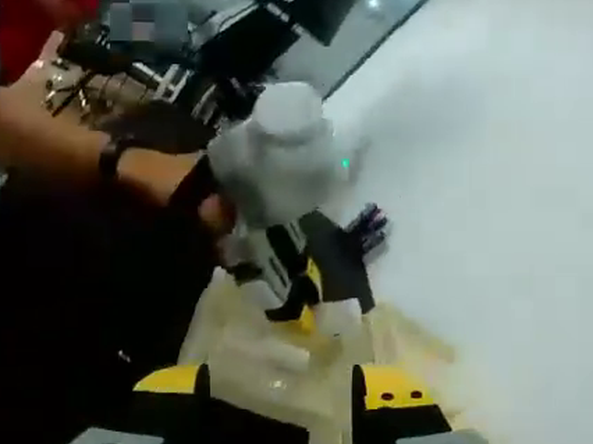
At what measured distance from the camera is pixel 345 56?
88.41 inches

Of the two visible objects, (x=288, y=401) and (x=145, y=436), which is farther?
(x=288, y=401)

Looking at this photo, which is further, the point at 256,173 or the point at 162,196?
the point at 162,196

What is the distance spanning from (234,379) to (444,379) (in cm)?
29.4

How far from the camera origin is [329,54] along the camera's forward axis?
2261 millimetres

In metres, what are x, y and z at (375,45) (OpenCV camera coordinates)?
(0.688, -1.522, 2.154)

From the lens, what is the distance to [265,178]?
0.156 meters

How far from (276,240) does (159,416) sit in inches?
7.25

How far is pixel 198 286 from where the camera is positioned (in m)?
0.356

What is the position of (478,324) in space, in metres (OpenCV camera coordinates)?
(0.311, 0.172, 0.412)

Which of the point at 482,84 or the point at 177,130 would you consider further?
the point at 482,84

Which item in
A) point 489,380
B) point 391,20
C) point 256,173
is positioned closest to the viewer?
point 256,173

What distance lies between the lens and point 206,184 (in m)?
0.175

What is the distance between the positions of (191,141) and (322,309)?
1.625 ft

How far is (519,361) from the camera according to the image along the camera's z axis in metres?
0.308

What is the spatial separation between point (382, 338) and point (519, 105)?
0.718 meters

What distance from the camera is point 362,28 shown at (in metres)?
2.103

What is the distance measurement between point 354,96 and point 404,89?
652 millimetres

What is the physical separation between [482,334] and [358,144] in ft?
3.563

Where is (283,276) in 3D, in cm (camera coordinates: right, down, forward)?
(-0.9, 3.9, 20.8)

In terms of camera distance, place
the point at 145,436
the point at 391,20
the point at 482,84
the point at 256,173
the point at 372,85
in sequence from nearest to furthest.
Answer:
the point at 145,436 < the point at 256,173 < the point at 482,84 < the point at 372,85 < the point at 391,20

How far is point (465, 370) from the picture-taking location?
378mm

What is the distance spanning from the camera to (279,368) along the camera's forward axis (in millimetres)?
330
